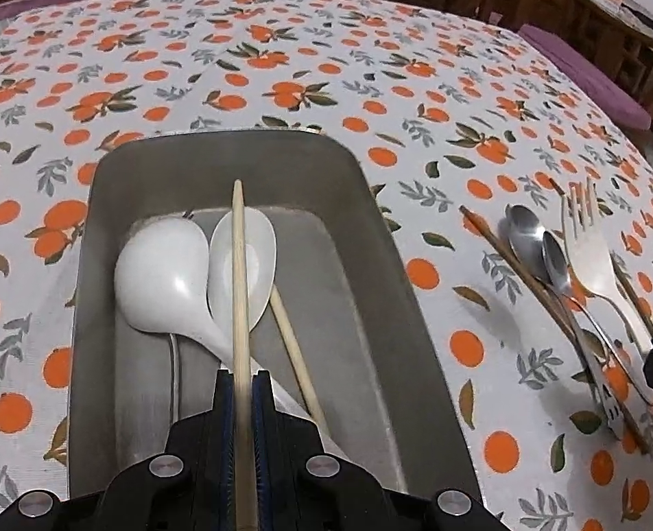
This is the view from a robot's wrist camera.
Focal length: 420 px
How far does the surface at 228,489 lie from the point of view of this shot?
Depth: 7.4 centimetres.
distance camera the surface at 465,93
Its depth is about 40.0 centimetres.
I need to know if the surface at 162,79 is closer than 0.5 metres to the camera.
Yes
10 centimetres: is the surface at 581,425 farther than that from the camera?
Yes
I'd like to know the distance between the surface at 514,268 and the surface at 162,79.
Approximately 30.8 centimetres.
